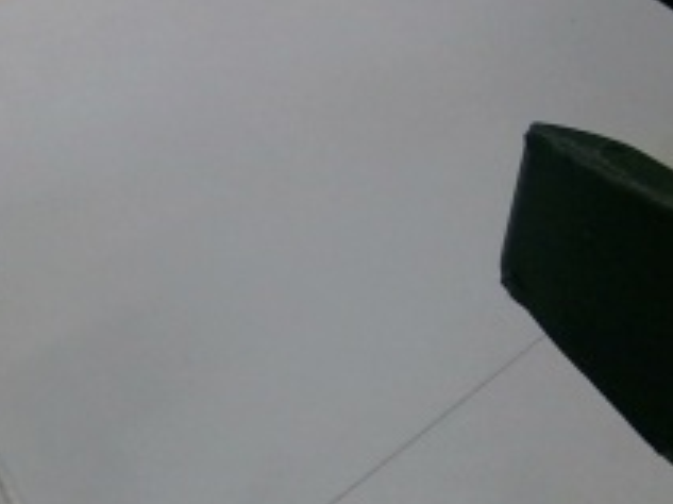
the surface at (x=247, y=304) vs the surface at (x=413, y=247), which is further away surface at (x=413, y=247)
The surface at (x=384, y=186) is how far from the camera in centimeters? 33.9
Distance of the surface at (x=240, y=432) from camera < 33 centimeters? Yep
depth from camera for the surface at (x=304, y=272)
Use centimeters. 28.7
